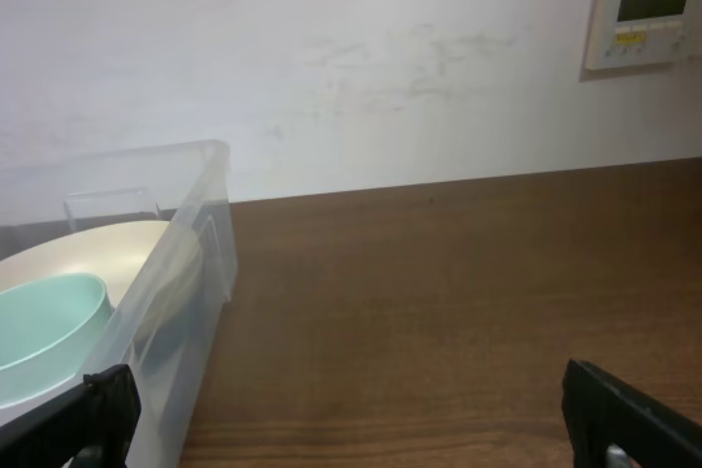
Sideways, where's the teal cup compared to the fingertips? 175 mm to the left, roughly.
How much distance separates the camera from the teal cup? About 224 mm from the camera.
